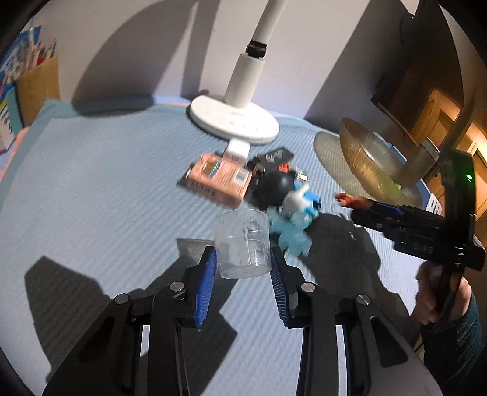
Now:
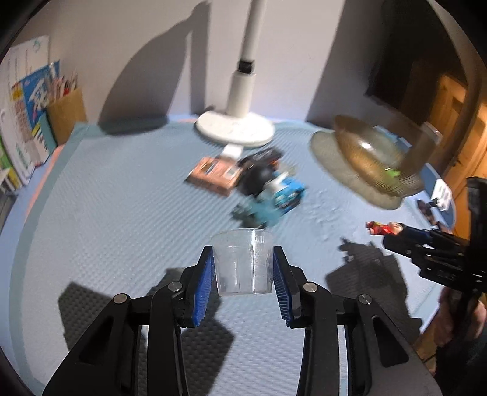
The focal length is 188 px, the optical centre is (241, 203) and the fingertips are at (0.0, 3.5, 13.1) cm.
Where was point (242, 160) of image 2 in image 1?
[251, 161]
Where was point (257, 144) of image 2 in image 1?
[262, 141]
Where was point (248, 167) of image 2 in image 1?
[260, 172]
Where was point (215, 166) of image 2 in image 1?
[219, 167]
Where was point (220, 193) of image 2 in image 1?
[226, 204]
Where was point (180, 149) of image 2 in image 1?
[171, 140]
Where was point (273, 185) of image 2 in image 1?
[296, 200]
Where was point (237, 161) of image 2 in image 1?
[246, 162]
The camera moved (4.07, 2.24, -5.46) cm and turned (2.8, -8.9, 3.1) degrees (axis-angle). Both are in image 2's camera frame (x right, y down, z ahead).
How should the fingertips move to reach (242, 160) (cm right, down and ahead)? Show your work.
Match in image 1: (251, 161)
Lens distortion: small
With the camera's turn undone = (251, 161) rotated by (-2.8, 8.9, -3.1) degrees = (278, 169)
Parallax in x = 278 - 242 = 36 px
Pixels from centre = 278 - 241 = 37 px
Depth = (focal length · move right - pixels from centre · move ahead) / parallax = (188 · 4.07 - 37 · (-5.46)) / 36 = (765.16 - (-202.02)) / 36 = 967.18 / 36 = 26.9 cm
Right of the camera ≈ 0.1 cm
Down from the camera ≈ -6.3 cm
From the fingertips = (right, down, depth) - fingertips = (0.1, -6.3, 26.9) - (0.0, 3.5, 13.1) = (0.1, -9.8, 13.8) cm
Between the fingers? no
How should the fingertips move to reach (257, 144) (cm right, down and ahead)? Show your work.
Match in image 1: (262, 141)
Lens distortion: small
With the camera's turn undone = (262, 141) rotated by (-2.8, 8.9, -3.1) degrees = (289, 148)
Parallax in x = 289 - 257 = 32 px
Pixels from centre = 289 - 241 = 48 px
Depth = (focal length · move right - pixels from centre · move ahead) / parallax = (188 · 4.07 - 48 · (-5.46)) / 32 = (765.16 - (-262.08)) / 32 = 1027.24 / 32 = 32.1 cm
Right of the camera ≈ 2.9 cm
Down from the camera ≈ -10.5 cm
From the fingertips = (right, down, depth) - fingertips = (2.9, -10.5, 32.1) - (0.0, 3.5, 13.1) = (2.9, -14.0, 19.0) cm
Between the fingers? no
